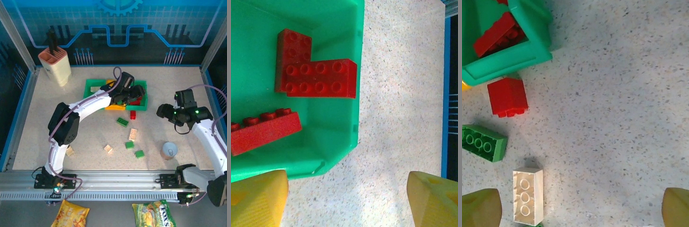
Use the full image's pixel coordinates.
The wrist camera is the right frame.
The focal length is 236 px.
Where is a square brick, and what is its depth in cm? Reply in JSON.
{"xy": [507, 96], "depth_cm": 27.6}
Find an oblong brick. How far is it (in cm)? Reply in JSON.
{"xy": [483, 143], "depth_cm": 30.7}
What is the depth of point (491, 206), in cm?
8.4
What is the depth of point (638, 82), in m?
0.248
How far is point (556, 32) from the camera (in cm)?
28.4
